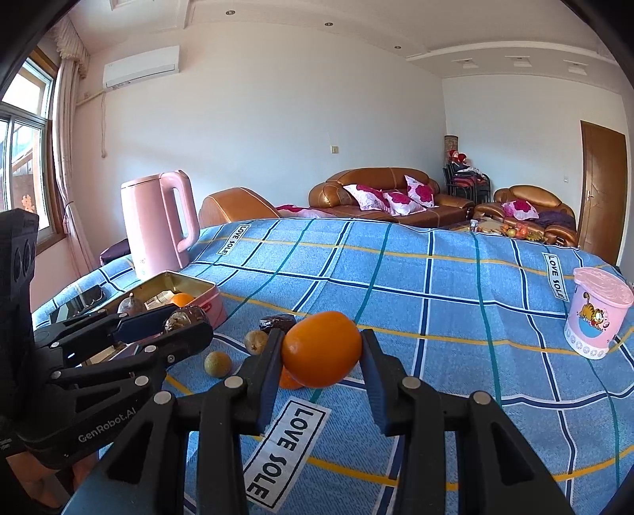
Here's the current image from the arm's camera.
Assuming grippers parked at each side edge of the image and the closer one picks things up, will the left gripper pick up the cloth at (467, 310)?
No.

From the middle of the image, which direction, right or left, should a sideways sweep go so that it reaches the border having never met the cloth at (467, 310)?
Left.

